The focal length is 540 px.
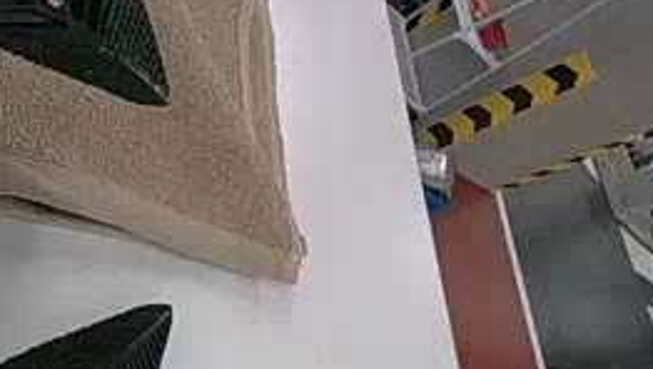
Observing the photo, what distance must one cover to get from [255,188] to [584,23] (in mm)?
2143

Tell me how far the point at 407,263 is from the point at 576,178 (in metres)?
5.364

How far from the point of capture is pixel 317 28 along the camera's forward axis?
0.456 metres

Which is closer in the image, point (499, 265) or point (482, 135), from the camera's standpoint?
point (482, 135)

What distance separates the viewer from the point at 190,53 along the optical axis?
279 millimetres

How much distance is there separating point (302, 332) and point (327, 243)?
68 mm

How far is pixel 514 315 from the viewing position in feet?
8.710

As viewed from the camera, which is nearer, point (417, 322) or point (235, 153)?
point (235, 153)

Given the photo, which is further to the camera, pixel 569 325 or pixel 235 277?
pixel 569 325

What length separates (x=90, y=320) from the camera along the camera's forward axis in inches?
8.55

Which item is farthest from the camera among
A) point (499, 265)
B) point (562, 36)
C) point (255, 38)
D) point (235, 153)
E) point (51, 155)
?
point (499, 265)

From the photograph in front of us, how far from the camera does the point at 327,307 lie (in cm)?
32.6

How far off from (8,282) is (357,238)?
0.732 feet

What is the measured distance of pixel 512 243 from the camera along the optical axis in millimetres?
3015

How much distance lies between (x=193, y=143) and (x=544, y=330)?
3066 millimetres

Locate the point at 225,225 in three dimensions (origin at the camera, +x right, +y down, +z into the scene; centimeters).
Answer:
(-5.0, 2.1, 27.3)

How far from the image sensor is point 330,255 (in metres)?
0.347

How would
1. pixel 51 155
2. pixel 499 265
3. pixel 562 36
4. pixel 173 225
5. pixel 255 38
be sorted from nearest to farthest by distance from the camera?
pixel 51 155 → pixel 173 225 → pixel 255 38 → pixel 562 36 → pixel 499 265

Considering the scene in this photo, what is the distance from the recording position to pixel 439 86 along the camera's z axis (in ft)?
8.031

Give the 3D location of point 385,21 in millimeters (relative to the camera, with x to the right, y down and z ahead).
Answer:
(62, -171, 569)

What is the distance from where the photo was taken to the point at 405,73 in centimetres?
246.7

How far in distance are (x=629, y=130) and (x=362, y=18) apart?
2.392 m

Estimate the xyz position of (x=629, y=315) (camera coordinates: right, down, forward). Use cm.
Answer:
(283.1, 122.3, 479.4)
